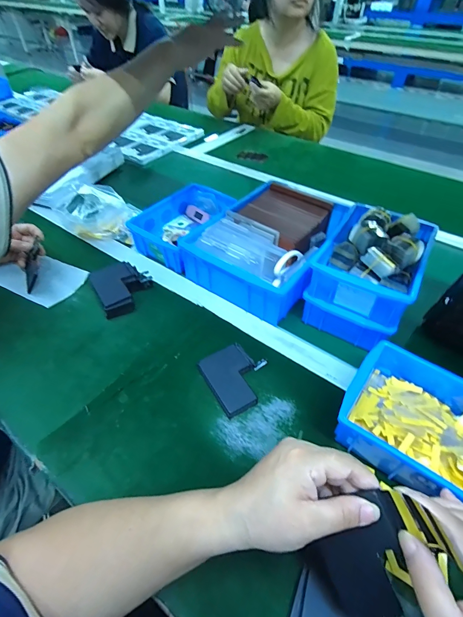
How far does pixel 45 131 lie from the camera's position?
41.7cm

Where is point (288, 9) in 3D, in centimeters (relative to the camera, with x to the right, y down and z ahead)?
(19.4, -101.2, 109.2)

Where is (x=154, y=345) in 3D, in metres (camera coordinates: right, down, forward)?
(-0.116, 0.055, 0.483)

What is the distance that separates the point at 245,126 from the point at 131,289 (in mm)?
895

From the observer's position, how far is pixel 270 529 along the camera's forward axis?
220 mm

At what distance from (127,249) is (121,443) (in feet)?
1.283

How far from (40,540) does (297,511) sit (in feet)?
0.715

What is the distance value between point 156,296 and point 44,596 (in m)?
0.397

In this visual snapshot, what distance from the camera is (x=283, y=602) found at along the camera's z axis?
11.20 inches

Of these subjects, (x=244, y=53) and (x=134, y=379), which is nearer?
(x=134, y=379)

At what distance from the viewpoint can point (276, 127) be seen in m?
1.157

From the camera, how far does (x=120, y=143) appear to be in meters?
1.037

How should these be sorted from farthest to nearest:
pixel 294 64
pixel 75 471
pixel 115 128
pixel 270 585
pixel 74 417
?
1. pixel 294 64
2. pixel 115 128
3. pixel 74 417
4. pixel 75 471
5. pixel 270 585

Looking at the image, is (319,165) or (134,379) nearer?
(134,379)

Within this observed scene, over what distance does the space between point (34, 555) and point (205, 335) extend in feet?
1.000

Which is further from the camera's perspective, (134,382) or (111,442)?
(134,382)

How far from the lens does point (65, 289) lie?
567 mm

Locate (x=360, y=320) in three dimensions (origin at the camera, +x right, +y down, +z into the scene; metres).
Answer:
(0.179, 0.017, 0.448)

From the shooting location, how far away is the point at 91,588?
243mm

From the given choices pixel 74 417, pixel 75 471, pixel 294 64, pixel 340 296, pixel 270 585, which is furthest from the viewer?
pixel 294 64

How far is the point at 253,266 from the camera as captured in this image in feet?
1.713

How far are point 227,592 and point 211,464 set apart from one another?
11.2cm

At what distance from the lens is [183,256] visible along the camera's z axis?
1.817 feet
